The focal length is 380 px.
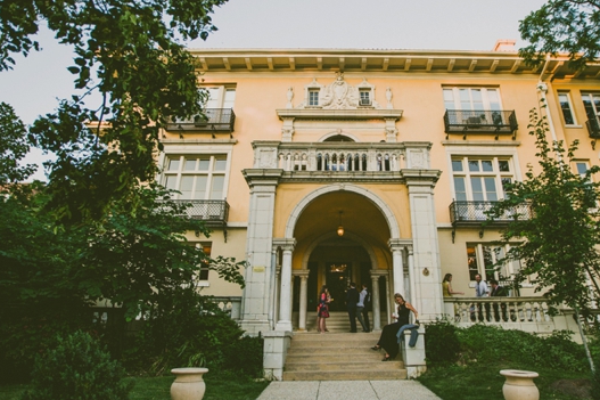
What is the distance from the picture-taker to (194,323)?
420 inches

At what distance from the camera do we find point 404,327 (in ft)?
32.3

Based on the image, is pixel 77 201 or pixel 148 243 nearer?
pixel 77 201

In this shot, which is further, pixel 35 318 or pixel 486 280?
pixel 486 280

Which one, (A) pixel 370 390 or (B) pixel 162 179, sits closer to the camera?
(A) pixel 370 390

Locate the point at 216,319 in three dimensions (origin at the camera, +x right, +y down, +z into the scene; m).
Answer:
(-2.22, 3.26, 10.82)

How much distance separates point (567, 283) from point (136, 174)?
27.1ft

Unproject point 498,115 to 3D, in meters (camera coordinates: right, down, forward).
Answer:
(9.99, -4.24, 18.00)

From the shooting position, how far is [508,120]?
1780 centimetres

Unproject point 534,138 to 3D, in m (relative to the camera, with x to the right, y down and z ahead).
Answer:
(11.73, -3.07, 17.71)

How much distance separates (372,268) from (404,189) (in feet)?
17.1

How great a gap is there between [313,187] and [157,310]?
5.68m

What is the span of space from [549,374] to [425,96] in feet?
46.7

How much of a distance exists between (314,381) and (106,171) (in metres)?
7.01

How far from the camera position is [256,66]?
20.2 metres

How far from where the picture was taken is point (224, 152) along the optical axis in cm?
1863

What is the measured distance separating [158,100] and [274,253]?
7152mm

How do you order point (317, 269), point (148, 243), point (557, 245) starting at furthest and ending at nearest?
point (317, 269) → point (148, 243) → point (557, 245)

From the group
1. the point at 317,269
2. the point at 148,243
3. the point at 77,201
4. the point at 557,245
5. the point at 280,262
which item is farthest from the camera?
the point at 317,269

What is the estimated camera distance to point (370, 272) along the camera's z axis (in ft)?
52.7

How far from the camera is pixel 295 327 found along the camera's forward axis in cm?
1588

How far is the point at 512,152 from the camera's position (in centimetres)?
1753

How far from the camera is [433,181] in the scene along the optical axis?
38.8 feet
